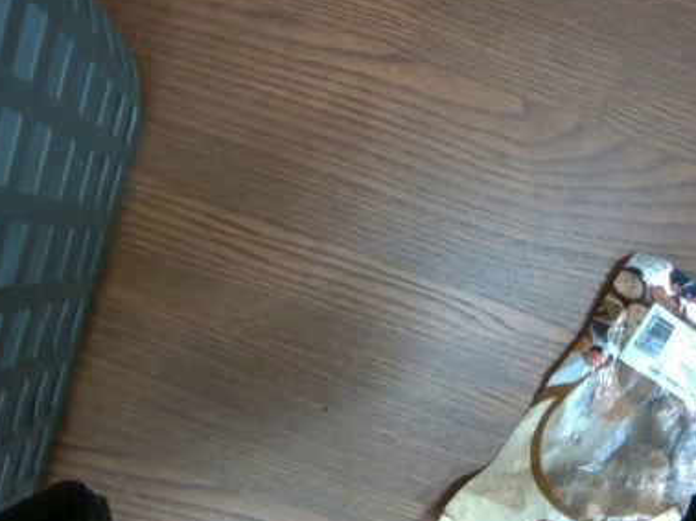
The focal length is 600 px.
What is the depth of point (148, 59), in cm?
35.5
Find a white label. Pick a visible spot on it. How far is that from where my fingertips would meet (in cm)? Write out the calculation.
Where the fingertips would meet: pixel (383, 519), depth ≈ 9.5 cm
White label: pixel (671, 354), depth ≈ 34.6 cm
Ahead = object depth - fingertip depth = 34.6 - 9.5 = 25.1 cm
Right of the fingertips ≈ 16.4 cm
Down from the fingertips ≈ -0.6 cm
Total distance = sqrt(ahead^2 + right^2 + down^2) = sqrt(25.1^2 + 16.4^2 + (-0.6)^2) = 30.0 cm
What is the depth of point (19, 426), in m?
0.295
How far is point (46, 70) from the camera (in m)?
0.221
